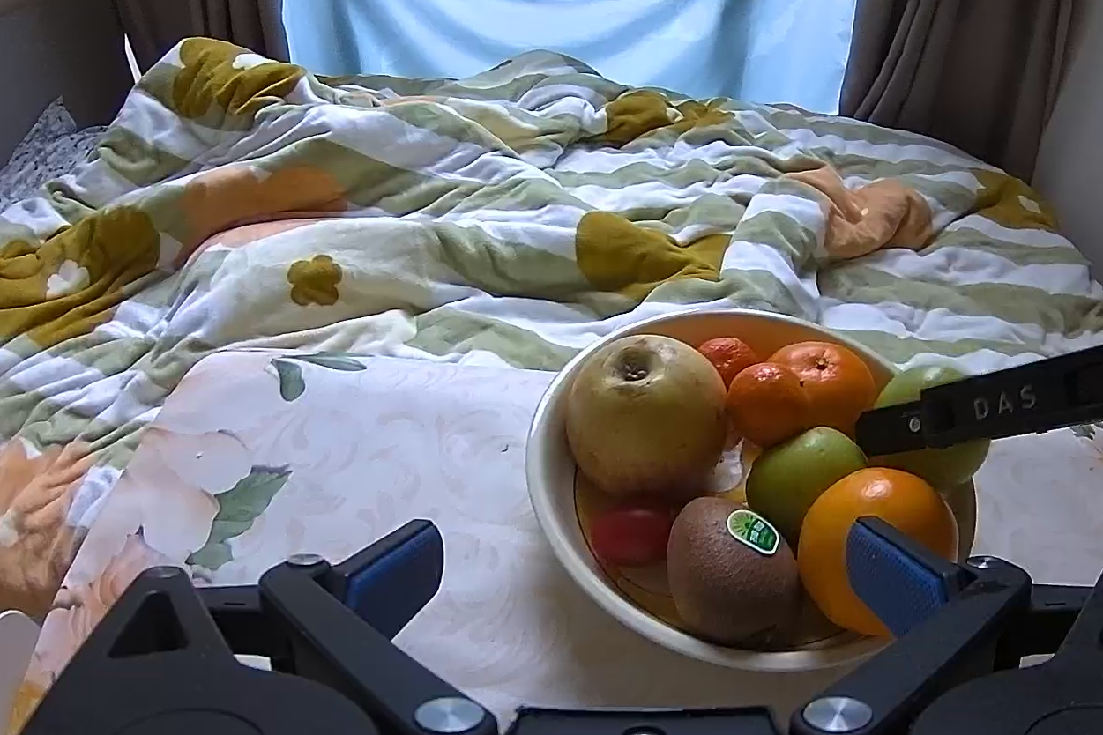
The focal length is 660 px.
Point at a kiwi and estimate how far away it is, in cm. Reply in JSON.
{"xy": [733, 594], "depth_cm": 21.3}
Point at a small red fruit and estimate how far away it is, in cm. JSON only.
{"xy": [630, 534], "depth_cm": 25.0}
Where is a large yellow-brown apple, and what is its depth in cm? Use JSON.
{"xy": [644, 412], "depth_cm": 25.7}
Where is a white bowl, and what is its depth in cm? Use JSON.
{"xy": [767, 331], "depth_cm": 34.4}
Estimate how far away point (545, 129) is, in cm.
97.3
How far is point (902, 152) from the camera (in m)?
1.080
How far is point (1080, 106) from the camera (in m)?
0.995
